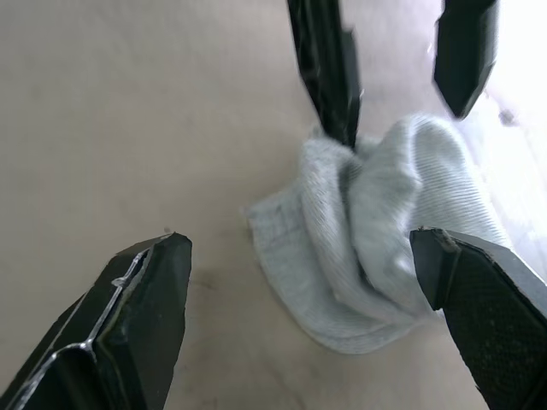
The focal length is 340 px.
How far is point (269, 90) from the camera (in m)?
0.157
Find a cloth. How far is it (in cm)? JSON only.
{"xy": [331, 241], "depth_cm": 11.2}
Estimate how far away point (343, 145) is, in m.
0.124
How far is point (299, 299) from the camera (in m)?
0.126
